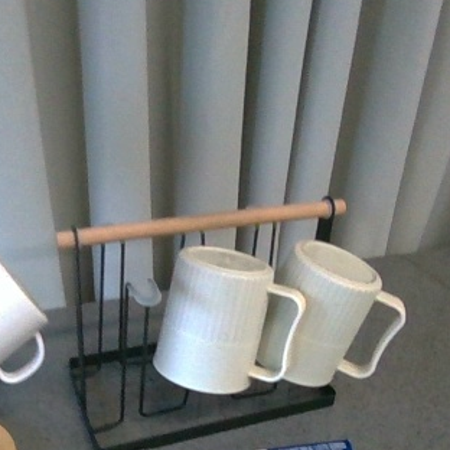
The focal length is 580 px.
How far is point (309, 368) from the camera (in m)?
0.467
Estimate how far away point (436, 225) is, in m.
0.850
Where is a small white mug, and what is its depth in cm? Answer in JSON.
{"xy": [339, 283], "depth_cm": 42.7}
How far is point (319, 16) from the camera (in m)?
0.584
